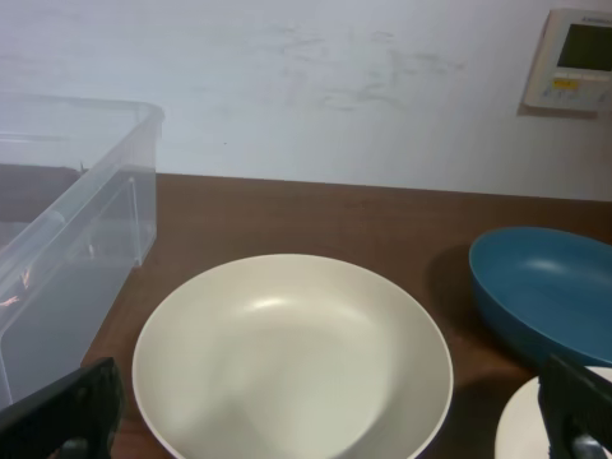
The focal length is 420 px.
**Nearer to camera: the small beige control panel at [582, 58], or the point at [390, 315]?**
The point at [390, 315], I think.

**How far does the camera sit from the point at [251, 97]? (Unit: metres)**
0.568 m, roughly.

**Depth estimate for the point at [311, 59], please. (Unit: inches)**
Its depth is about 21.5 in.

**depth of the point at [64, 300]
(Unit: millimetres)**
Roughly 255 mm.

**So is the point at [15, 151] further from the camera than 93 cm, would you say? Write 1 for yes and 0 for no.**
0

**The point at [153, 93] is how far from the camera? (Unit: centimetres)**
About 56.3 cm from the camera.

